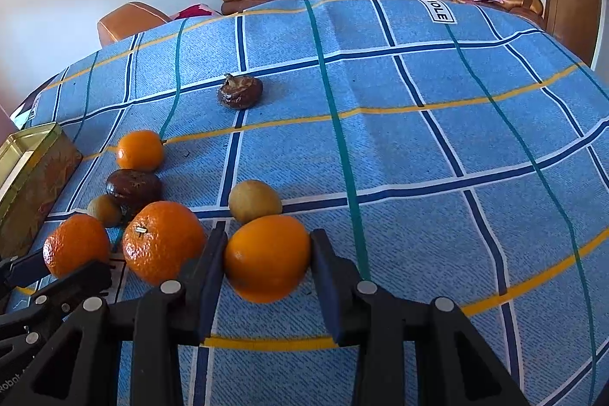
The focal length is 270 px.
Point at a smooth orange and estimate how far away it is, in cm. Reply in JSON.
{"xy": [268, 253], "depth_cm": 9.7}
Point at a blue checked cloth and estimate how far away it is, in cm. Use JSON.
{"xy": [447, 149], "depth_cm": 15.6}
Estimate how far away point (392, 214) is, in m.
0.135
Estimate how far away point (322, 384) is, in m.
0.085
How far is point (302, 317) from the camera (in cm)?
10.9
